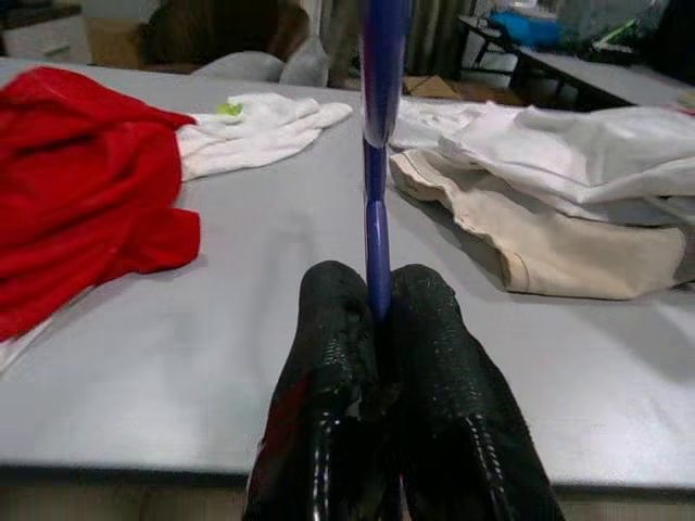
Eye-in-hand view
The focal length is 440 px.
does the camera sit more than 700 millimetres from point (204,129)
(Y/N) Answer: N
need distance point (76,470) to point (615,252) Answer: 373 millimetres
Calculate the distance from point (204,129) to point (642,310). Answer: 444 millimetres
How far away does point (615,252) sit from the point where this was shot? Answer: 345 millimetres
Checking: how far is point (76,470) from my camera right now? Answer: 196 millimetres
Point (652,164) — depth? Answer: 337 millimetres
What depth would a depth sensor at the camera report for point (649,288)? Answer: 334 millimetres
